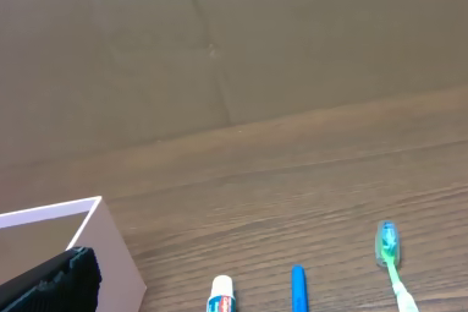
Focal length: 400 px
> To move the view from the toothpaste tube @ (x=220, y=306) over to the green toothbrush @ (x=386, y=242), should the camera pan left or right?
right
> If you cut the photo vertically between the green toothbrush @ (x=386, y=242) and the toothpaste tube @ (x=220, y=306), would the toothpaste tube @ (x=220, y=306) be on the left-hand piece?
yes
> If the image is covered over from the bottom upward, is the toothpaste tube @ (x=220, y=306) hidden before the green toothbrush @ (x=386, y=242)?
yes
